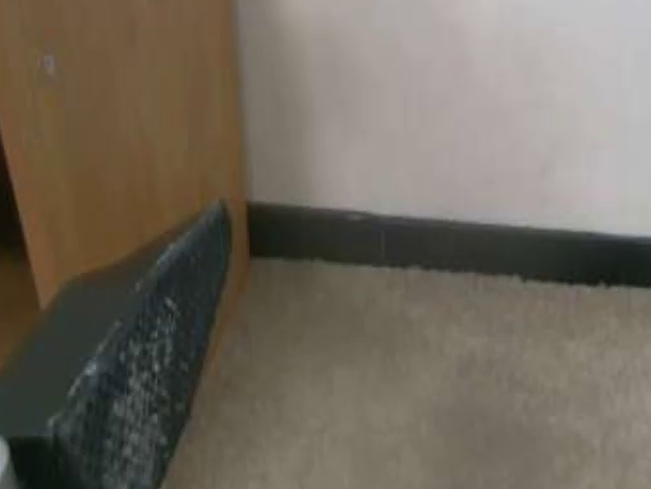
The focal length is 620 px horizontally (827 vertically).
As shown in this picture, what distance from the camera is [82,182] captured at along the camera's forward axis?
427 millimetres

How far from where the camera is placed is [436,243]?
740mm

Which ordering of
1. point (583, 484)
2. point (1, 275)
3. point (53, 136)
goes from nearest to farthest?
point (53, 136) < point (583, 484) < point (1, 275)

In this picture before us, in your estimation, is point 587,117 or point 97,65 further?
point 587,117

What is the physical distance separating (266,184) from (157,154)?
244 mm

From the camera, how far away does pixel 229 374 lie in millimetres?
646

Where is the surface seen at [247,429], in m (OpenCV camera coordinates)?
(-0.069, 0.127, 0.600)

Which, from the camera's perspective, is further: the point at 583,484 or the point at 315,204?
the point at 315,204

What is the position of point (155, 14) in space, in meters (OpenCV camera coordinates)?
(-0.129, -0.133, 0.500)

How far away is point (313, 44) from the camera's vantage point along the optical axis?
0.668 meters

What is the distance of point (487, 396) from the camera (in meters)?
0.624

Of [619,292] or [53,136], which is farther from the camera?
[619,292]

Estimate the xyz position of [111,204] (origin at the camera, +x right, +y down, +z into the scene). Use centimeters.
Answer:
(-14.6, -2.2, 46.3)

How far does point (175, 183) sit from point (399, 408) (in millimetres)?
261

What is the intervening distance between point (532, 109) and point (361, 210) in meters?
0.223

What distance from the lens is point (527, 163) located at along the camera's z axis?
675 mm

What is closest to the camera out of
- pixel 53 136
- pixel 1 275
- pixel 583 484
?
pixel 53 136

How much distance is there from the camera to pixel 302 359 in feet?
2.166

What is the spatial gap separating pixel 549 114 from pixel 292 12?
28.6cm

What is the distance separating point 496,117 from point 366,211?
7.09 inches

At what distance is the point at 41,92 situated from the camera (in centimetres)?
37.9

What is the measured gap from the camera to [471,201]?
2.346 ft

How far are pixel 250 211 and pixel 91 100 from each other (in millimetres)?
343
